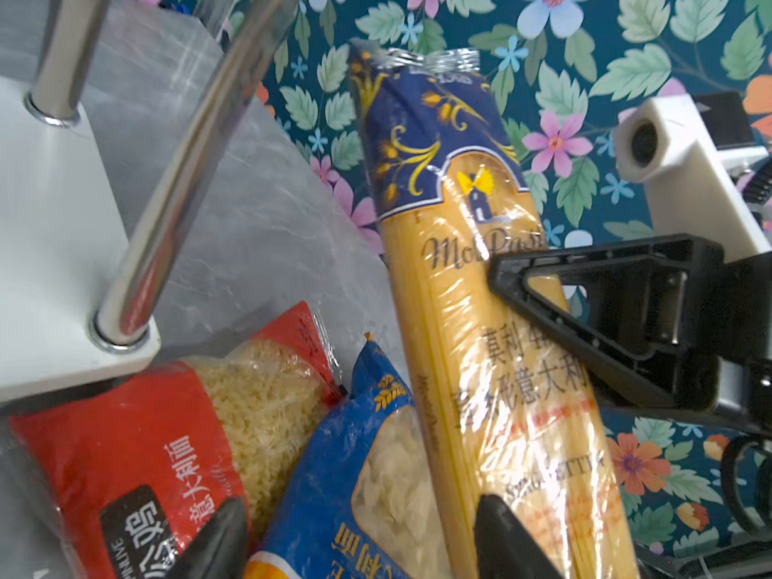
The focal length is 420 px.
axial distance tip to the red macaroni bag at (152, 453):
9.9 centimetres
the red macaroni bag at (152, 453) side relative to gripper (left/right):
left
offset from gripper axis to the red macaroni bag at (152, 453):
left: 10.9 centimetres and down: 8.6 centimetres
